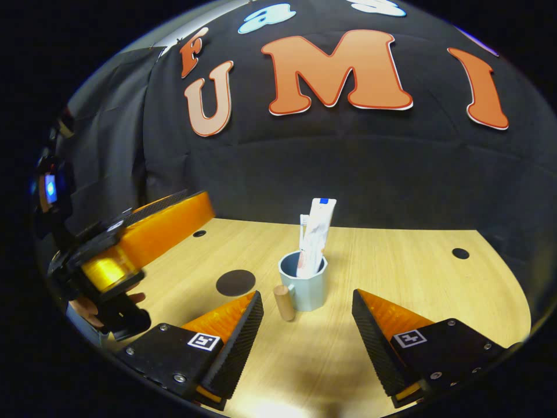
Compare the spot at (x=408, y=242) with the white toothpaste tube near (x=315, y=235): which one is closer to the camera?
The white toothpaste tube near (x=315, y=235).
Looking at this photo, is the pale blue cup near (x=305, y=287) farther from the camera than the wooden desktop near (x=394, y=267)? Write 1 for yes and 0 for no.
0
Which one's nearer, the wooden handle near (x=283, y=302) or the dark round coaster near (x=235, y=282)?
The wooden handle.
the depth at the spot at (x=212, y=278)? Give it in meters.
Approx. 0.380 meters.
